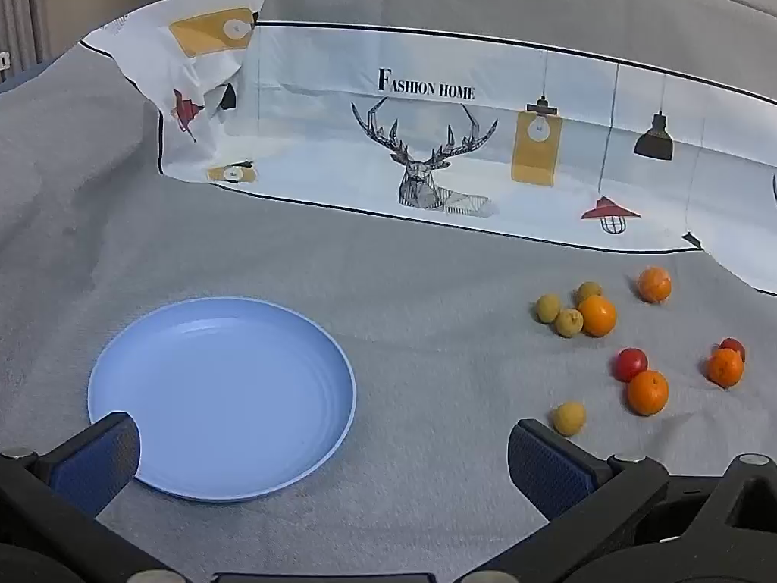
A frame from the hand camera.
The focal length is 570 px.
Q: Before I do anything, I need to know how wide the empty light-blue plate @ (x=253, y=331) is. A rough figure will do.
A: 8 in
